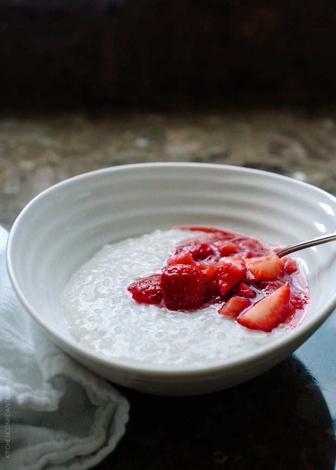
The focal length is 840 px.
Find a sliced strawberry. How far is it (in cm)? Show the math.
Pixel: (267, 310)
Opposite edges: (246, 326), (290, 294)
Size in pixels = √((290 - 246)² + (326 - 294)²) = 54 px
Physical size ≈ 2.5 cm
Depth = focal length · physical size / size in pixels = 840 · 2.5 / 54 = 38.9 cm
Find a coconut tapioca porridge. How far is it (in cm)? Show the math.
Pixel: (185, 296)
Opposite edges: (63, 307), (306, 287)
Size in pixels = √((306 - 63)² + (307 - 287)²) = 244 px
Physical size ≈ 11.5 cm
Depth = focal length · physical size / size in pixels = 840 · 11.5 / 244 = 39.6 cm
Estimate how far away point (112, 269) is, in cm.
42.9
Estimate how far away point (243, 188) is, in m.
0.48
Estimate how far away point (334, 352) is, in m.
0.40
